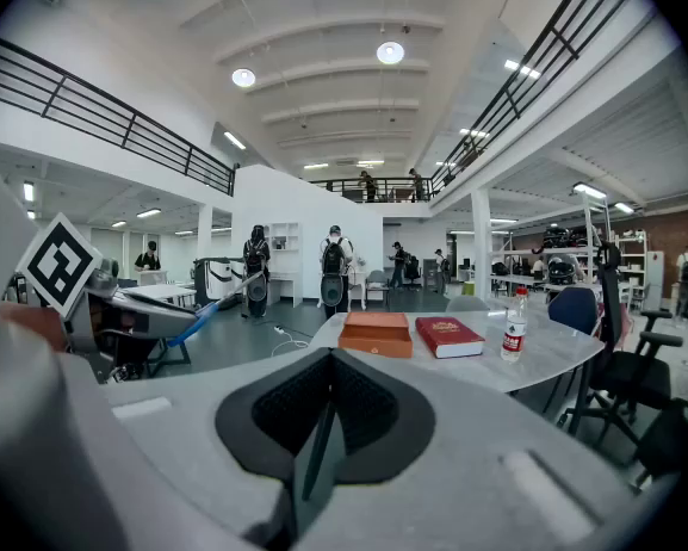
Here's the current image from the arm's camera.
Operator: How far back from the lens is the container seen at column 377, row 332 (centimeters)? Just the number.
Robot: 65.9
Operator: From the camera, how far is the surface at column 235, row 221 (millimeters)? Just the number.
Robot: 4077
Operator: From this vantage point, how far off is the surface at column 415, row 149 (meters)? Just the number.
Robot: 4.735
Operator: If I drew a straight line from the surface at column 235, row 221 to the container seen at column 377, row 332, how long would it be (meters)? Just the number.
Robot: 4.788
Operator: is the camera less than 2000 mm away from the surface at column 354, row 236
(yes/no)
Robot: No.
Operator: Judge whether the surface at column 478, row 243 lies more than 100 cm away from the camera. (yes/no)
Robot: Yes.
